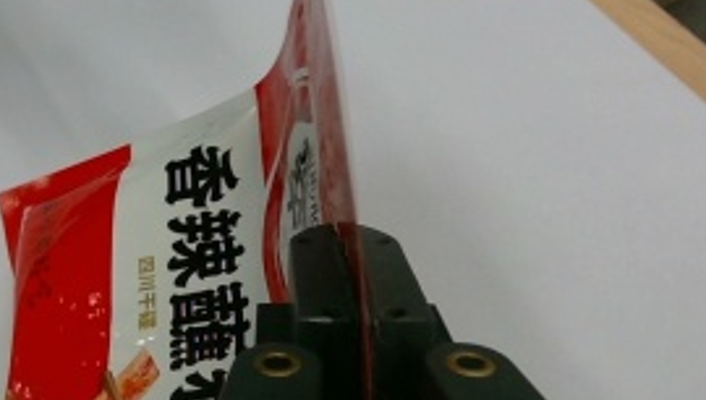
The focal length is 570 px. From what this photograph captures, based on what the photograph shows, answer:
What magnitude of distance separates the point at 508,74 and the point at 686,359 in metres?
0.182

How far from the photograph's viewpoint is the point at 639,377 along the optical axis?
26.6 centimetres

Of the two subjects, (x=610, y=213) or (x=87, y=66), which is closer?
(x=87, y=66)

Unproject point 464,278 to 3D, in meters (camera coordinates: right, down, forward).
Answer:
(0.051, 0.037, 0.272)

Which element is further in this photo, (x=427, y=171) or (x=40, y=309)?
(x=427, y=171)

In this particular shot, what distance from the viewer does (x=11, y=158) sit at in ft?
0.812

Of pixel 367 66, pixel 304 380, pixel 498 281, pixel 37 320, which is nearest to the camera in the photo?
pixel 304 380

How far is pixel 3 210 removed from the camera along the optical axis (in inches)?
9.16

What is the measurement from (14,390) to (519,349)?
20.8 centimetres

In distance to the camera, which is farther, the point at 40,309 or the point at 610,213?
the point at 610,213

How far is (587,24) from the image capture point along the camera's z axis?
0.407 metres

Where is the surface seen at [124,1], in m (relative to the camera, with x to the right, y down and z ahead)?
(-0.132, -0.114, 0.319)

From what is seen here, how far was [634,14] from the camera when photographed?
0.460 m

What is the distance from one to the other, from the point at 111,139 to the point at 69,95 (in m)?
0.036

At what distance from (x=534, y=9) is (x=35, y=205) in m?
0.336

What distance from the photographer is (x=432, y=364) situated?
0.235 ft

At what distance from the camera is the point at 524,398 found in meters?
0.066

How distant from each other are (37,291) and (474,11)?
312 mm

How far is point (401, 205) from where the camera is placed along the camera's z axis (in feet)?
0.941

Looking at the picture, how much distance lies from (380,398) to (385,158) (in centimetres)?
23.0

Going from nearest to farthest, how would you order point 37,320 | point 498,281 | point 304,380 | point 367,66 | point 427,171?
1. point 304,380
2. point 37,320
3. point 498,281
4. point 427,171
5. point 367,66

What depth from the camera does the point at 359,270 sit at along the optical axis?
0.089 m

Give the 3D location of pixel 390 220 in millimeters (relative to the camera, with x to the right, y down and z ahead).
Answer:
(17, 11, 280)
